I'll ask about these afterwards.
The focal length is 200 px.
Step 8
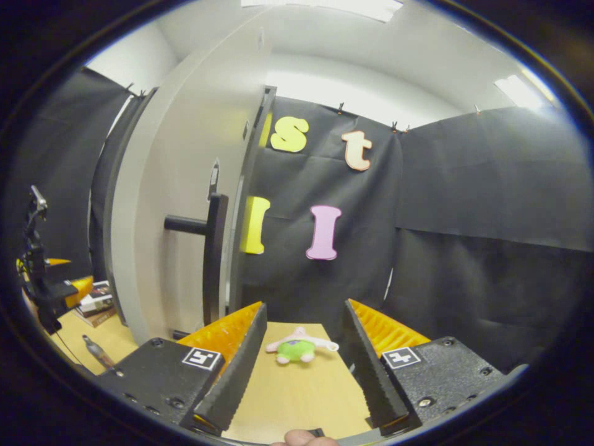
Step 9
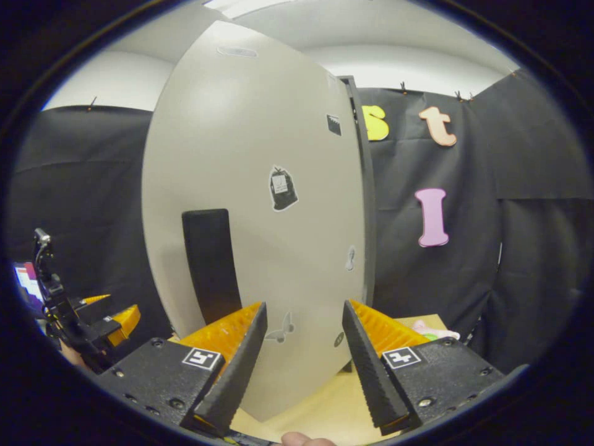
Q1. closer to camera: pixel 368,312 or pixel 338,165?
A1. Pixel 368,312, I think.

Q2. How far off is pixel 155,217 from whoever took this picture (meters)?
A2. 0.117 m, roughly.

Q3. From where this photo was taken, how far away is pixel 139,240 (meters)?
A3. Around 0.668 m.

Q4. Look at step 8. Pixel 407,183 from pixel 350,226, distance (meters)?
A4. Close to 0.450 m.

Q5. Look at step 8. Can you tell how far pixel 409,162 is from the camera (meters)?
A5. The depth is 0.993 m.

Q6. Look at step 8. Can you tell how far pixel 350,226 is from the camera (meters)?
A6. Roughly 1.002 m.

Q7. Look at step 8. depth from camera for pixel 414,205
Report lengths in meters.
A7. That's 0.914 m.

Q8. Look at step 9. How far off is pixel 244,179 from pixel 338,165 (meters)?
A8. approx 0.196 m

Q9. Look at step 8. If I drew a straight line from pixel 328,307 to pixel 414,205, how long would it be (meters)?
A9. 0.764 m or so.

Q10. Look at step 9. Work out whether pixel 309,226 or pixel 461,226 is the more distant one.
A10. Pixel 461,226 is deeper.

